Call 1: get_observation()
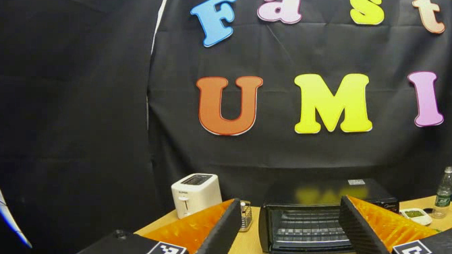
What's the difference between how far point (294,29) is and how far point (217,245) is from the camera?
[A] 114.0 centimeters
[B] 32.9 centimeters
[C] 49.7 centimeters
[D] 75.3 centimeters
[D] 75.3 centimeters
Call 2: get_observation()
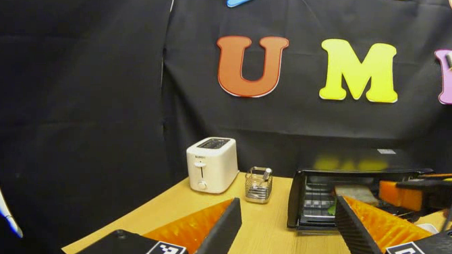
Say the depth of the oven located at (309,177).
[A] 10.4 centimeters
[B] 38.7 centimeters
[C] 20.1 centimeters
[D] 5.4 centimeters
[B] 38.7 centimeters
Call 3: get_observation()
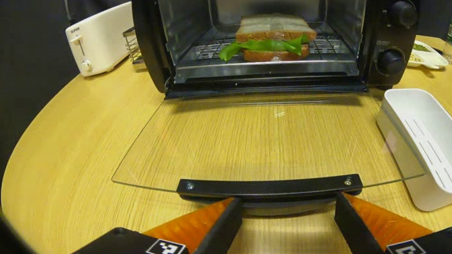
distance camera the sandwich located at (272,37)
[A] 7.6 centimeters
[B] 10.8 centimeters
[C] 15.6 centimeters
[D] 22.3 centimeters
[D] 22.3 centimeters
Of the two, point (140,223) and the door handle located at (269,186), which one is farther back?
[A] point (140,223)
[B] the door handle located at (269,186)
[A] point (140,223)
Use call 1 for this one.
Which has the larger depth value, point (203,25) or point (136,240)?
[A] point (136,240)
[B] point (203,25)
[B] point (203,25)
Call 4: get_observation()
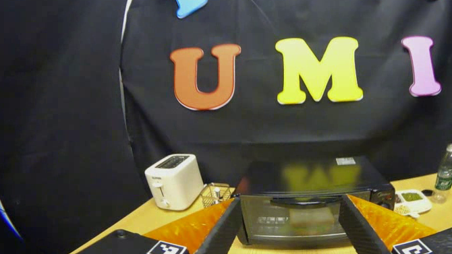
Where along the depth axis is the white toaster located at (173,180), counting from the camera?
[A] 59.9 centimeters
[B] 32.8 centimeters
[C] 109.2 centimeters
[A] 59.9 centimeters
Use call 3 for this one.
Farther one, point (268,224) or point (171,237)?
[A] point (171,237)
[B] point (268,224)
[B] point (268,224)
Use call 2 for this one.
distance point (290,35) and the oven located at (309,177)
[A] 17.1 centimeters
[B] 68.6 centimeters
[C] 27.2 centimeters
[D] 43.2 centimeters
[B] 68.6 centimeters
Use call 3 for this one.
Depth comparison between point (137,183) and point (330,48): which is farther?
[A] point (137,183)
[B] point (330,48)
[B] point (330,48)
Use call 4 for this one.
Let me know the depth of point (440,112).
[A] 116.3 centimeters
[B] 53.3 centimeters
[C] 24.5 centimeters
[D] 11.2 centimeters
[B] 53.3 centimeters
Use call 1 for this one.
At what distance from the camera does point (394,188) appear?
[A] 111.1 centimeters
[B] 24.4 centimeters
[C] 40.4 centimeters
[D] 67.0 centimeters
[D] 67.0 centimeters
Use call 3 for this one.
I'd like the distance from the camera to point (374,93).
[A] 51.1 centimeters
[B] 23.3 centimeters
[B] 23.3 centimeters
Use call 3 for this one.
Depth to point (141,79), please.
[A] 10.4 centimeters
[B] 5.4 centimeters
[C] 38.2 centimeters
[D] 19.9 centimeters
[C] 38.2 centimeters
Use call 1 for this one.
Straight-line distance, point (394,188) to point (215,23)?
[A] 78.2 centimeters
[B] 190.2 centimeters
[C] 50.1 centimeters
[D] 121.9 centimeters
[D] 121.9 centimeters
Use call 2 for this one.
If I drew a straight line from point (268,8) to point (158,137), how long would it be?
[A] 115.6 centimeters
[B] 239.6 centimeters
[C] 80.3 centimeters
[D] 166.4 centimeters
[C] 80.3 centimeters
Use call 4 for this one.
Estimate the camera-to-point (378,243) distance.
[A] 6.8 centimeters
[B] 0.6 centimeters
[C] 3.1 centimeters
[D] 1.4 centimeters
[A] 6.8 centimeters
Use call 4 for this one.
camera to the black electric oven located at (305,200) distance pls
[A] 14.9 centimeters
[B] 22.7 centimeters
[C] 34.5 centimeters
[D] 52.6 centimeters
[C] 34.5 centimeters
